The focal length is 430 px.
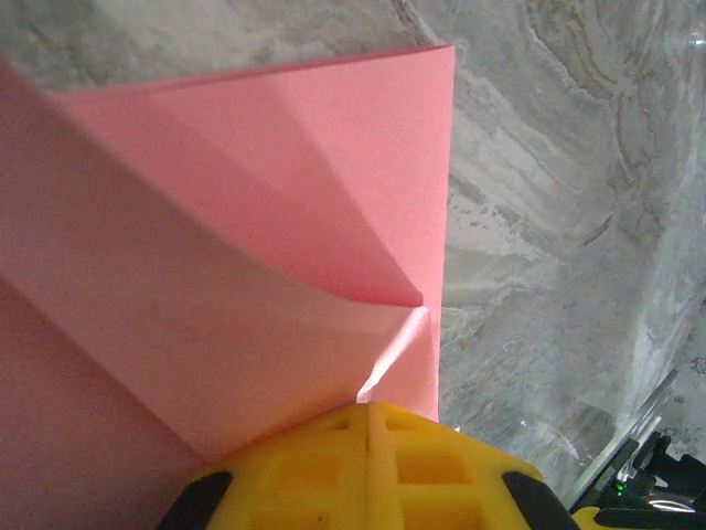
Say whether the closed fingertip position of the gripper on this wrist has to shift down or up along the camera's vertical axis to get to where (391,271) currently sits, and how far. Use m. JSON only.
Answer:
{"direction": "up", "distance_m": 0.034}

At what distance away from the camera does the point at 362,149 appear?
68mm

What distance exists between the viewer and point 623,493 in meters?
0.40

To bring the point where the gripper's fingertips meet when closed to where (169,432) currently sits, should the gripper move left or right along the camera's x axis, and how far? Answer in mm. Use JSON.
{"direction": "left", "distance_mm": 28}

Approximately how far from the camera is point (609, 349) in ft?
0.80

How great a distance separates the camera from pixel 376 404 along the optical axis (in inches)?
3.43

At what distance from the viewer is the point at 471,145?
8.9 cm

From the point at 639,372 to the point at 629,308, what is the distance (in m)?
0.15

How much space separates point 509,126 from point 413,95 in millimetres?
35

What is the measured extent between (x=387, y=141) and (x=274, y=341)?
37 millimetres

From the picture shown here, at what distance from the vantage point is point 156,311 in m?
0.05

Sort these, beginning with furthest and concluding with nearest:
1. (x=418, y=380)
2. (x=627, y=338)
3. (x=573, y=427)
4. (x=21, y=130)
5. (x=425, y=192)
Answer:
(x=627, y=338) → (x=573, y=427) → (x=418, y=380) → (x=425, y=192) → (x=21, y=130)

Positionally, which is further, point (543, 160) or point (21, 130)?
point (543, 160)

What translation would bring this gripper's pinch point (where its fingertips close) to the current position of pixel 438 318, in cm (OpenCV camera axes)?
(1.7, -2.3, 0.8)

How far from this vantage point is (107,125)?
0.04 m

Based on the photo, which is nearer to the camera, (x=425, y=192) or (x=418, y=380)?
(x=425, y=192)

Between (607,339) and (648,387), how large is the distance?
25.6 centimetres

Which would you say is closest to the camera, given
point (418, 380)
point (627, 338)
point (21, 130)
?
point (21, 130)

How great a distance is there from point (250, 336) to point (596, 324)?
0.632 ft

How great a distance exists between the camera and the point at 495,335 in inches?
5.05

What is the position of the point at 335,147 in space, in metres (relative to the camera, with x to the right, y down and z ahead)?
(-0.003, -0.017, 0.064)

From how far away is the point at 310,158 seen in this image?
2.43 inches

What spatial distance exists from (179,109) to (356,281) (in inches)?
1.57

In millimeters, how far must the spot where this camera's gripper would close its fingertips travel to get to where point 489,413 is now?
70

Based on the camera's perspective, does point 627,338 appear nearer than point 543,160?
No

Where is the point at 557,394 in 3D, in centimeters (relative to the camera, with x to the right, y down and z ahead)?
(9.3, 6.0, 20.0)

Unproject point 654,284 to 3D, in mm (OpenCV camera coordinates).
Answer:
(189, 12, 273)
